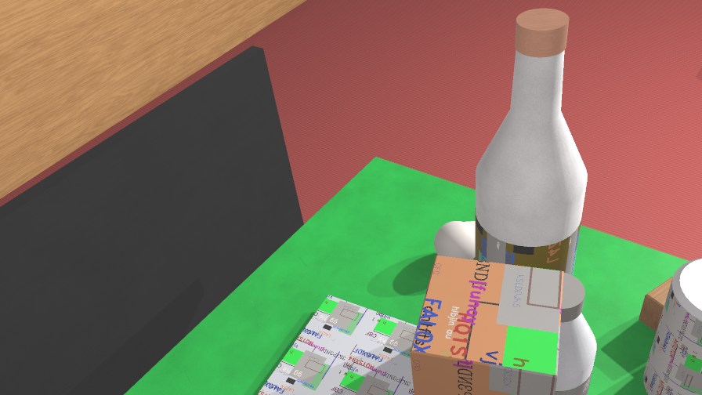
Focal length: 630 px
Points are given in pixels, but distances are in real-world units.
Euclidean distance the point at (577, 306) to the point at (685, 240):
172.2 cm.
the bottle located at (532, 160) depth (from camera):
40.5 cm.
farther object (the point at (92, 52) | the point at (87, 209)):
The point at (92, 52).
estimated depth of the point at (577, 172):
41.7 cm.
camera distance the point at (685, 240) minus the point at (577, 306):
149.1 cm.
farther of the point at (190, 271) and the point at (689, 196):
The point at (689, 196).
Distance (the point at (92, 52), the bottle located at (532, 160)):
257.1 cm.
